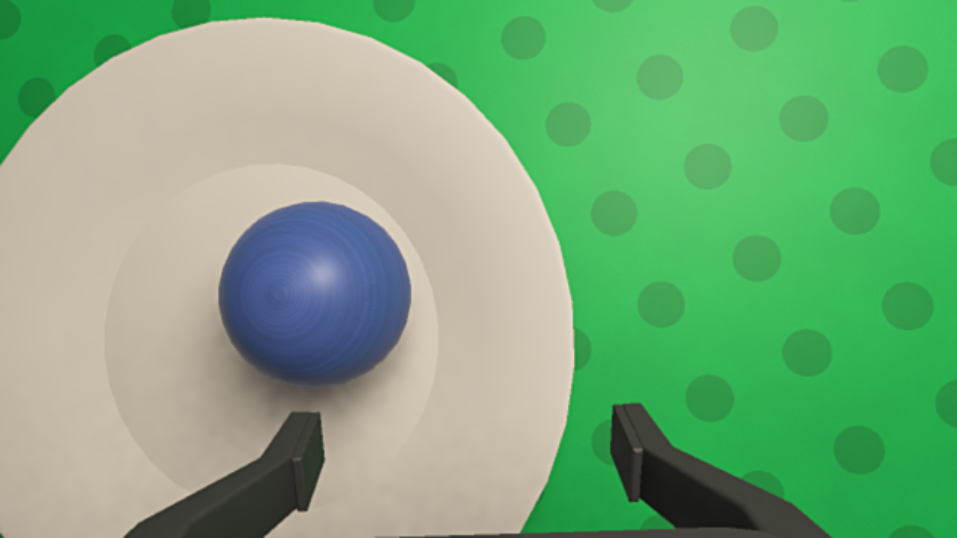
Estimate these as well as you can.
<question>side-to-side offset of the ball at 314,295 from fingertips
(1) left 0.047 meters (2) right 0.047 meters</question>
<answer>1</answer>
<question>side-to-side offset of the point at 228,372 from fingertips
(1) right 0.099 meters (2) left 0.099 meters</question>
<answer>2</answer>
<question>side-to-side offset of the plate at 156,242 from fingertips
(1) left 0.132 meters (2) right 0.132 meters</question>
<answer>1</answer>
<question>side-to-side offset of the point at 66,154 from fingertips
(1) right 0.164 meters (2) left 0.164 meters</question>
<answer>2</answer>
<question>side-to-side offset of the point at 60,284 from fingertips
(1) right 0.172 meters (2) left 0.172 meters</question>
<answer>2</answer>
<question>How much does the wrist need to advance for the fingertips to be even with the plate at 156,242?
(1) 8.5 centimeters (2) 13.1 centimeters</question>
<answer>2</answer>
